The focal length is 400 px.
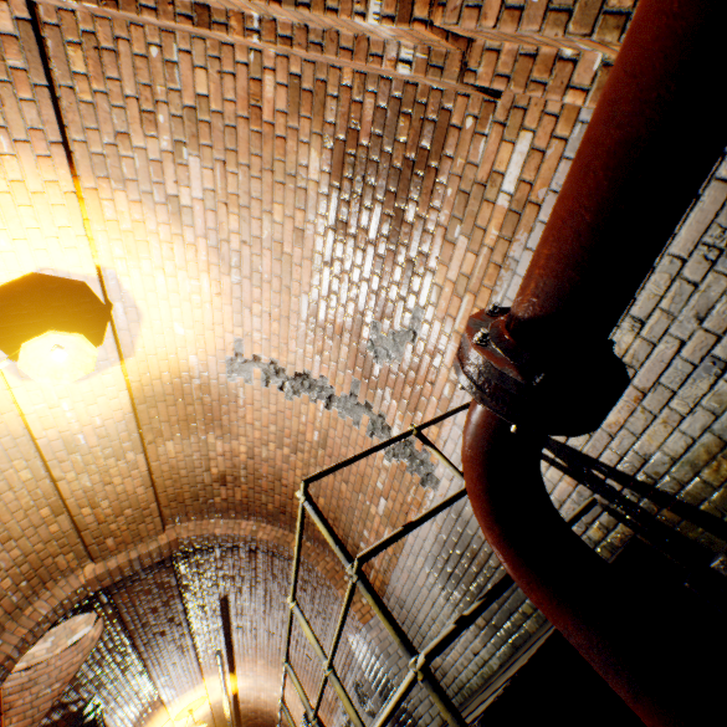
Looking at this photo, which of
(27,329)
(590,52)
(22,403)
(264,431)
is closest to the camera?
(590,52)

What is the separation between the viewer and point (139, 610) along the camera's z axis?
6191 mm

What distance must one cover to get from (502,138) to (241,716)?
16.1 meters

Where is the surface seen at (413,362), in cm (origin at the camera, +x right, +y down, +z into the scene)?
(41, -1, 324)

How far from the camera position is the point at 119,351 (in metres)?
3.88

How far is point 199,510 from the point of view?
5.67m

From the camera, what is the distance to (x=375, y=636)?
4.90 m

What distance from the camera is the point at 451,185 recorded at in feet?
8.24

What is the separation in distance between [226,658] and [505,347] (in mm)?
11173

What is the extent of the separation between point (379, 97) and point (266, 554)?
6.37m

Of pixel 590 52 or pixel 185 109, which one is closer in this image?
pixel 590 52

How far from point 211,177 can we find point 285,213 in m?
0.61

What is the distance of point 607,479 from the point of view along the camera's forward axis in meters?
2.22

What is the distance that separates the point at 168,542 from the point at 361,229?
4.98 m

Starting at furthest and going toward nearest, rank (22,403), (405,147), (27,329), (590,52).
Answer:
(22,403) → (27,329) → (405,147) → (590,52)

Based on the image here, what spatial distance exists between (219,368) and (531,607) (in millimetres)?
3574

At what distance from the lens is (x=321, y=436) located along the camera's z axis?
450cm

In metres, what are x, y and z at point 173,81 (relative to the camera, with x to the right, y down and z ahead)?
(-1.30, -1.93, 2.81)

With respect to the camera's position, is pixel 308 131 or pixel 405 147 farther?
pixel 308 131

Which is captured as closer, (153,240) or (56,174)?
(56,174)

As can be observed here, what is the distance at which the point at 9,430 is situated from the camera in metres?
3.66

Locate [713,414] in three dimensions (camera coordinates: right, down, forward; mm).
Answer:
(1585, 231, 1753)

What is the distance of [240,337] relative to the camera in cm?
404
